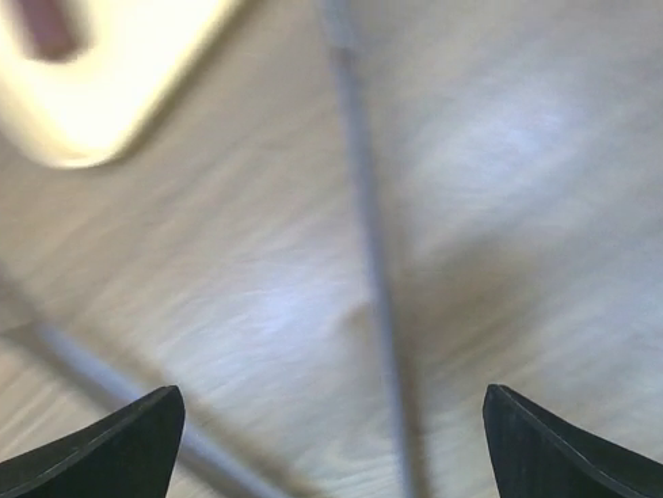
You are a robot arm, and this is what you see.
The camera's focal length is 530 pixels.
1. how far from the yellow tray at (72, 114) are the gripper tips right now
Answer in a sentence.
Distance is 185 millimeters.
